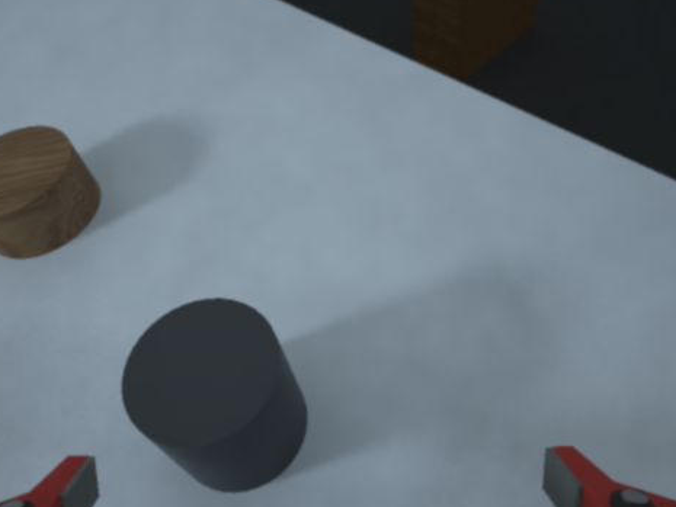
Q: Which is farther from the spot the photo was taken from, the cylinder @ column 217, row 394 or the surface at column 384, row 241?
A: The surface at column 384, row 241
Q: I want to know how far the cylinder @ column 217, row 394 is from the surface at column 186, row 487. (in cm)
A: Roughly 4.7 cm
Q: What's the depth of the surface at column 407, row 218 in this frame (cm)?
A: Roughly 22.2 cm
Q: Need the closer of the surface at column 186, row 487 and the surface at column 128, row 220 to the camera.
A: The surface at column 186, row 487
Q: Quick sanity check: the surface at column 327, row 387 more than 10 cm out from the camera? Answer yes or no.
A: Yes
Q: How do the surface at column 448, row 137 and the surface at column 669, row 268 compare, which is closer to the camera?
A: The surface at column 669, row 268
